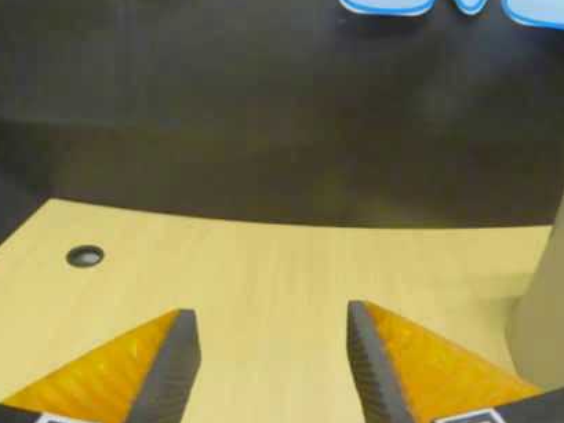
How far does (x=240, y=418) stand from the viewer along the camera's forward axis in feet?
1.388

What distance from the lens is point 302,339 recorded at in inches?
20.96

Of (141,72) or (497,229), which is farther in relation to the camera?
(497,229)

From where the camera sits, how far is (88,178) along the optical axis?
695mm

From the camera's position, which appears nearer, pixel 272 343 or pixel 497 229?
pixel 272 343

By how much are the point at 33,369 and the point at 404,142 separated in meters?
0.610

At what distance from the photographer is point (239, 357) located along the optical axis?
0.502 m

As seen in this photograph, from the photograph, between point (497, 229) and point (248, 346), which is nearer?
point (248, 346)

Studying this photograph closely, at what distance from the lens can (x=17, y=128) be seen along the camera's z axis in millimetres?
652

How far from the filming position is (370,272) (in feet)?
2.133

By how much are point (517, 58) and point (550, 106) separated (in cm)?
10.7

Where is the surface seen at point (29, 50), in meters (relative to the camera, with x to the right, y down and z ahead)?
(-0.404, -0.269, 0.572)

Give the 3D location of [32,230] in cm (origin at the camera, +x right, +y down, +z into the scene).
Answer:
(-43.0, 5.9, 68.6)

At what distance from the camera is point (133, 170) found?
678 mm

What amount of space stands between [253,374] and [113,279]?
0.864 feet

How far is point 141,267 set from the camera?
2.089 ft

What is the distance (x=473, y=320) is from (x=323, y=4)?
52.8 cm

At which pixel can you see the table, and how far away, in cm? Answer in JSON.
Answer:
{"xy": [269, 273], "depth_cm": 64.5}
